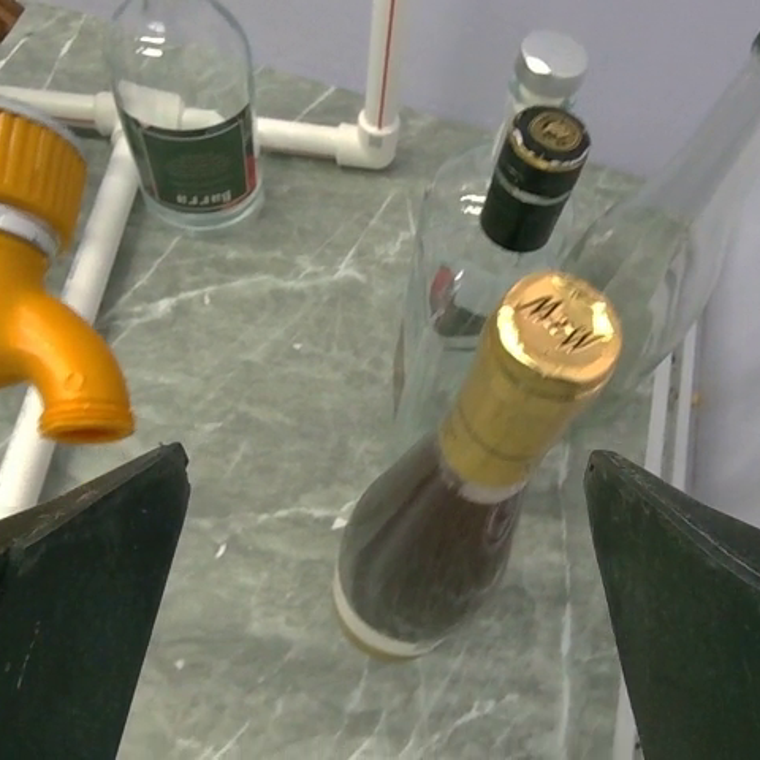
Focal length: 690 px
Reading the camera's view from left to right, is the gripper reached after the bottle @ (x=181, y=62)?
Answer:
Yes
If someone blew on the bottle @ (x=181, y=62) from the side facing away from the middle of the photo, which way would it drift in the image, left or right?
Answer:
Right
